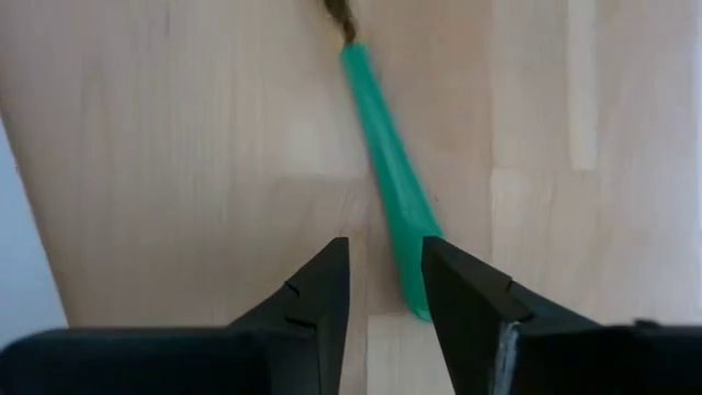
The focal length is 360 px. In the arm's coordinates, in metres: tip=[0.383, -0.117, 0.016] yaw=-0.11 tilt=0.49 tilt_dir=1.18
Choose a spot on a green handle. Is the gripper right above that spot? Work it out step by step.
Green handle: at (412, 224)
Spot straight below the gripper: (368, 254)
Offset right in the image ≈ 0.015 m
Offset up in the image ≈ 0.011 m
Image right, in the arm's axes = (cos(yaw), sin(yaw)) = (cos(-0.11), sin(-0.11)) = (0.994, -0.110)
Image up, in the arm's axes = (-sin(yaw), cos(yaw)) = (0.110, 0.994)
Move = offset right × image right + offset up × image up = 0.015 × (0.994, -0.110) + 0.011 × (0.110, 0.994) = (0.016, 0.009) m
Goal = tip + move = (0.383, -0.117) + (0.016, 0.009) = (0.399, -0.108) m
Distance to move = √(0.016² + 0.009²) = 0.018 m
Lined up (within 0.02 m)? 0.018 < 0.02, so yes
